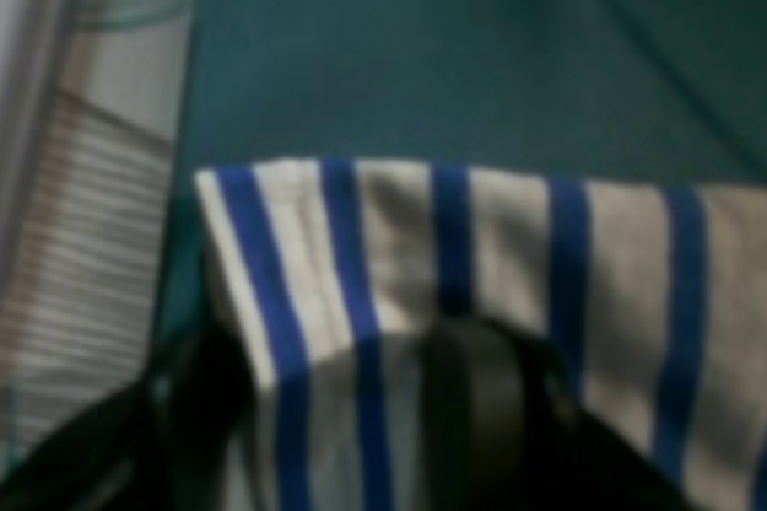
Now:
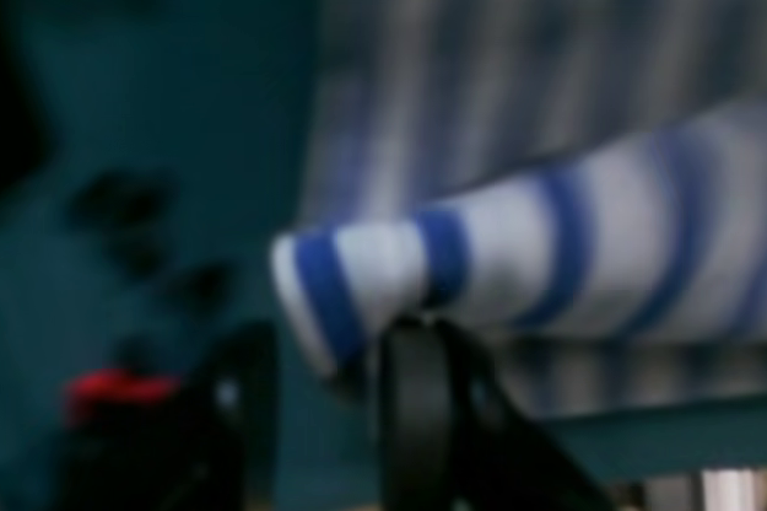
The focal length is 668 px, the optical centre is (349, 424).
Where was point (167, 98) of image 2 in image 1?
out of view
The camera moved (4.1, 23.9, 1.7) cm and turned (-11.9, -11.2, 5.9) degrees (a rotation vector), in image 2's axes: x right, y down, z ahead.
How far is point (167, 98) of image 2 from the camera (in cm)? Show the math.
Match in image 1: out of view, so can't triangulate
Depth: about 17.1 cm
